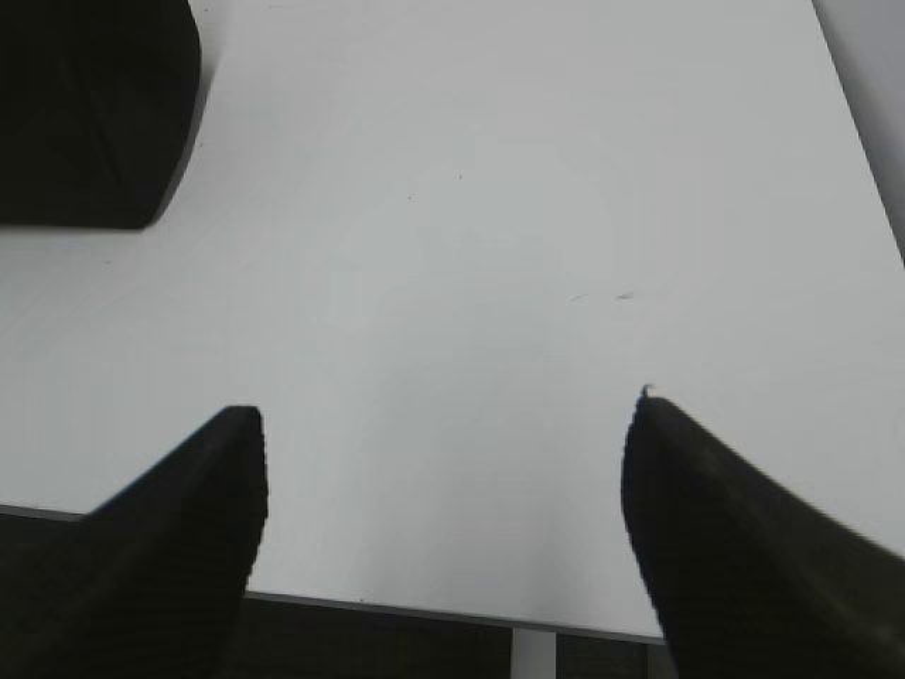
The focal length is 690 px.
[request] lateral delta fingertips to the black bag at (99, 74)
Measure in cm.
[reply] 16.8 centimetres to the left.
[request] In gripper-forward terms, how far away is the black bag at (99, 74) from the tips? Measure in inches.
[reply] 10.6 inches.
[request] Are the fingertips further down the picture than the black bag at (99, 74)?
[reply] Yes.
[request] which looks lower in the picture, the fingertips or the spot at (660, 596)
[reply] The spot at (660, 596).
